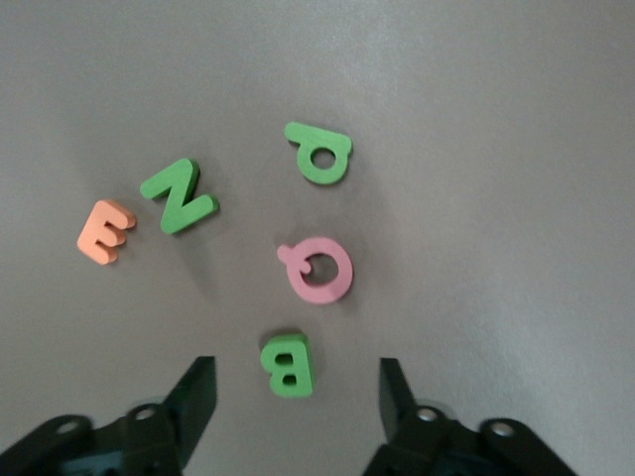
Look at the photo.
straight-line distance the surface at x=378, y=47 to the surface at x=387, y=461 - 16 centimeters
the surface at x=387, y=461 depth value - 9 centimeters
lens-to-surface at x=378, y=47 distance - 17 centimeters
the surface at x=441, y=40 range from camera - 17 centimeters
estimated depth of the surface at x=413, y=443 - 9 centimeters
